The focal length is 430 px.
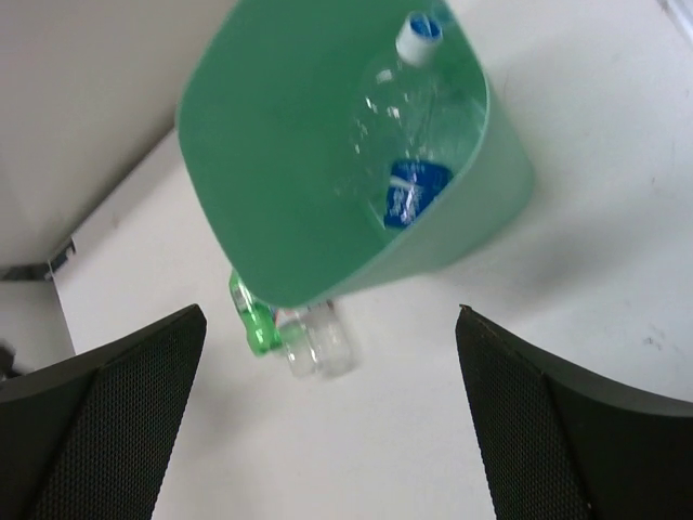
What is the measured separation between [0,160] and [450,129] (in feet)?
2.15

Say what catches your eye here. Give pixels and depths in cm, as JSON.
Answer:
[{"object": "bin", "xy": [314, 163], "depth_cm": 43.2}]

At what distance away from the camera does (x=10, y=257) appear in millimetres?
889

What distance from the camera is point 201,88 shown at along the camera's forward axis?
12.81 inches

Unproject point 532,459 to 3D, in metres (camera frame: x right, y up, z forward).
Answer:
(0.039, -0.041, 0.089)

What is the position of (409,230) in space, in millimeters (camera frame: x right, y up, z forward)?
(35, 20, 234)

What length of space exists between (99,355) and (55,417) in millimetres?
26

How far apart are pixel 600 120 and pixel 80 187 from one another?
2.702 feet

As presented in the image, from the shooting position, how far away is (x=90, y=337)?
873 millimetres

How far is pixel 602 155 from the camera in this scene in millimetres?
403

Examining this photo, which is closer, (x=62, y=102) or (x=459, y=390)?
(x=459, y=390)

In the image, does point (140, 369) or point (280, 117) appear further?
point (280, 117)

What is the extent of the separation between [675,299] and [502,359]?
0.38 meters

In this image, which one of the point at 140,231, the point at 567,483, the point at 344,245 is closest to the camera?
the point at 567,483

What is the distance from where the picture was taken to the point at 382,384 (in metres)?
0.53

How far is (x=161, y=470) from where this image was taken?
0.12m

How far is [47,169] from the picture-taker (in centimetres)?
69.0

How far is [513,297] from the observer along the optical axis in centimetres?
44.9
